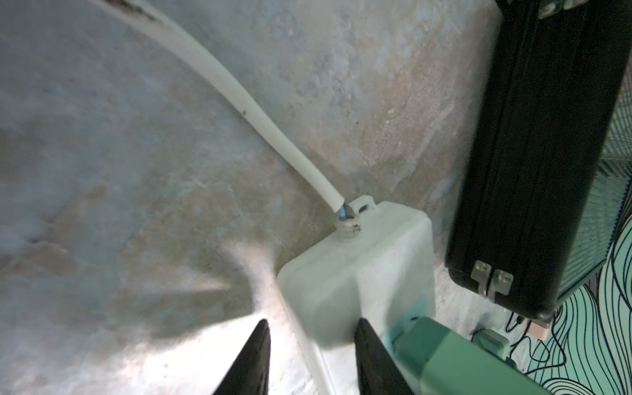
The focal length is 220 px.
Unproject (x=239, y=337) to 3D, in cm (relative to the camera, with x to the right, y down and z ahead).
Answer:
(-3.3, 5.7, 10.0)

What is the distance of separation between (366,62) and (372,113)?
0.073ft

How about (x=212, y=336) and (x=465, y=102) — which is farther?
(x=465, y=102)

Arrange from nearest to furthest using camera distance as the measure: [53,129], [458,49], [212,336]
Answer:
[53,129]
[212,336]
[458,49]

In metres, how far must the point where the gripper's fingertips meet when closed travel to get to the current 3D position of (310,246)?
0.033

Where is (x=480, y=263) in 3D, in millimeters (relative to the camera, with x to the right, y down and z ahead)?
(132, 46, 174)

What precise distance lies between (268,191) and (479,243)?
176 mm

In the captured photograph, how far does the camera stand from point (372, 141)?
0.388ft

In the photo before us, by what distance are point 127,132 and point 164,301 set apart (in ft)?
0.182

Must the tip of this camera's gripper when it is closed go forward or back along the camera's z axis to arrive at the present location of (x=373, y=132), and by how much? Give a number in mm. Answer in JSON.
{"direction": "forward", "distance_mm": 22}

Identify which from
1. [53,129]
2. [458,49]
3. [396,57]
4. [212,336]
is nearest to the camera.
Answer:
[53,129]

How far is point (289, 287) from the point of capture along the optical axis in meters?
0.093

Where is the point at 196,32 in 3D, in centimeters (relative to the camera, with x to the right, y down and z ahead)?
(-3.8, -5.2, 7.2)

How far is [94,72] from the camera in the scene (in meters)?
0.061

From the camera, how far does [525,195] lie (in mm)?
153

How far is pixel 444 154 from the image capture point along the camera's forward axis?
15.4cm

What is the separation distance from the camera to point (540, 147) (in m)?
0.147

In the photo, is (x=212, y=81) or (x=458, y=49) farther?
(x=458, y=49)

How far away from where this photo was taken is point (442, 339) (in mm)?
105

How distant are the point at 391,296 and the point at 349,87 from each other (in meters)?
0.095

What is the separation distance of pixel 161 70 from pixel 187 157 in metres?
0.025

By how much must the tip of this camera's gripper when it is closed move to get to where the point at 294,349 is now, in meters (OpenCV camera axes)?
(-0.009, 0.024, 0.023)

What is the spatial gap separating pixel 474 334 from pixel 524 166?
0.204 m

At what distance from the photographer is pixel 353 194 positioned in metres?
0.118

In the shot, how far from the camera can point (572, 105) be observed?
13.6cm

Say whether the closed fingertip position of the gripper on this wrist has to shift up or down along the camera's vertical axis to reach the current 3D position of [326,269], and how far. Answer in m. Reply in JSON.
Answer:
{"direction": "up", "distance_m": 0.023}

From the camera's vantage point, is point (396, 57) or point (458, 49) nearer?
point (396, 57)
